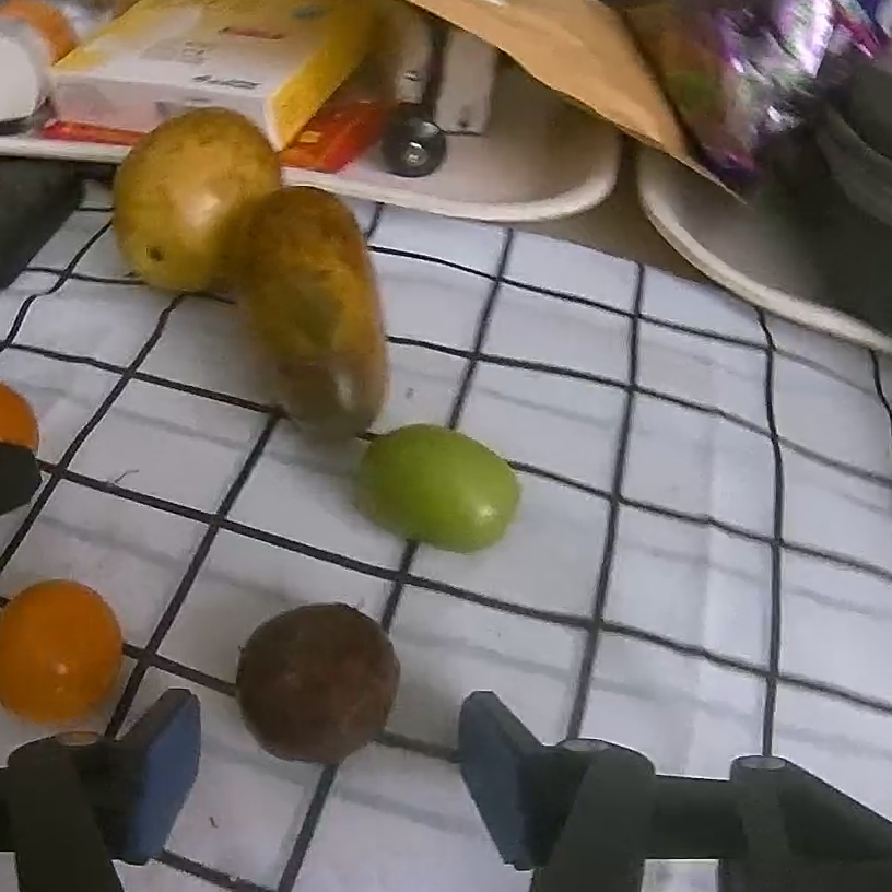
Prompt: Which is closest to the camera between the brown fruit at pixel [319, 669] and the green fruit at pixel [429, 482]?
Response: The nearer one is the brown fruit.

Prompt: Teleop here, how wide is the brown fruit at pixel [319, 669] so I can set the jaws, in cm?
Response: Close to 3.1 centimetres.

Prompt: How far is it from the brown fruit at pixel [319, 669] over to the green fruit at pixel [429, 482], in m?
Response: About 0.052 metres, straight-line.

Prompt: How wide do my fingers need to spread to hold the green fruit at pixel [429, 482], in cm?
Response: Probably around 2.6 centimetres.

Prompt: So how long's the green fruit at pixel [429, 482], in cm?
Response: About 3.7 centimetres, I think.

